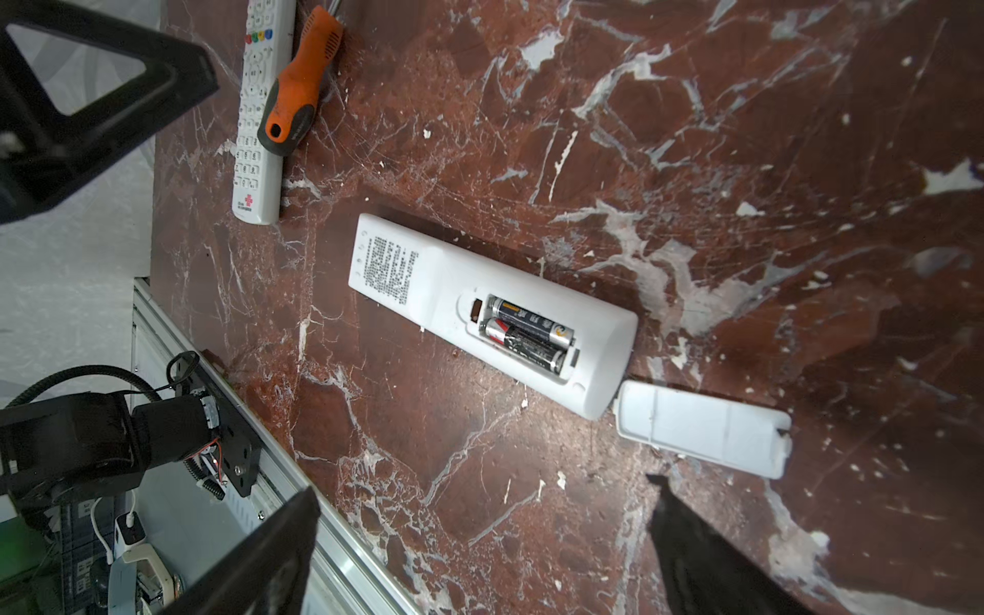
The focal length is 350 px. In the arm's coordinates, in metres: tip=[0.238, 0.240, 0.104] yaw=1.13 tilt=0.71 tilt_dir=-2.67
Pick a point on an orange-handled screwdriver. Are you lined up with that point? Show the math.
Orange-handled screwdriver: at (292, 101)
Where the gripper would land, going straight down: (571, 418)
Offset right in the picture ≈ -0.204 m
Offset up in the picture ≈ 0.184 m
Picture right, in the arm's axes = (cos(yaw), sin(yaw)) = (cos(1.13), sin(1.13)) = (0.427, 0.904)
Picture up, in the arm's axes = (-sin(yaw), cos(yaw)) = (-0.904, 0.427)
Move = offset right * picture right + offset up * picture up = -0.204 * (0.427, 0.904) + 0.184 * (-0.904, 0.427) = (-0.253, -0.106) m
Target = tip + move = (0.238, 0.240) + (-0.253, -0.106) = (-0.015, 0.134) m
Distance to move = sqrt((-0.253)^2 + (-0.106)^2) = 0.274 m
Lined up (within 0.02 m)? 0.274 >= 0.02, so no
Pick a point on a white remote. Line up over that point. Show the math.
White remote: at (268, 49)
Where the gripper would land, going straight down: (571, 418)
Offset right in the picture ≈ -0.242 m
Offset up in the picture ≈ 0.232 m
Picture right, in the arm's axes = (cos(yaw), sin(yaw)) = (cos(1.13), sin(1.13)) = (0.427, 0.904)
Picture up, in the arm's axes = (-sin(yaw), cos(yaw)) = (-0.904, 0.427)
Move = offset right * picture right + offset up * picture up = -0.242 * (0.427, 0.904) + 0.232 * (-0.904, 0.427) = (-0.313, -0.120) m
Target = tip + move = (0.238, 0.240) + (-0.313, -0.120) = (-0.075, 0.120) m
Distance to move = sqrt((-0.313)^2 + (-0.120)^2) = 0.335 m
Lined up already (within 0.02 m)? 0.335 >= 0.02, so no
